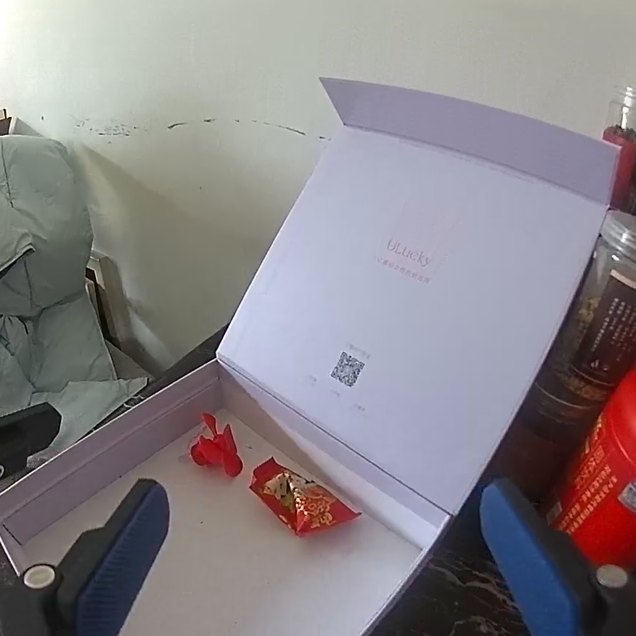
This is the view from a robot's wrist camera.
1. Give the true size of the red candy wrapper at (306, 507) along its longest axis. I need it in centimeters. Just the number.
6.9
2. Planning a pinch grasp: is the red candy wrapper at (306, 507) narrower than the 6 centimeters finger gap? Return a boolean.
True
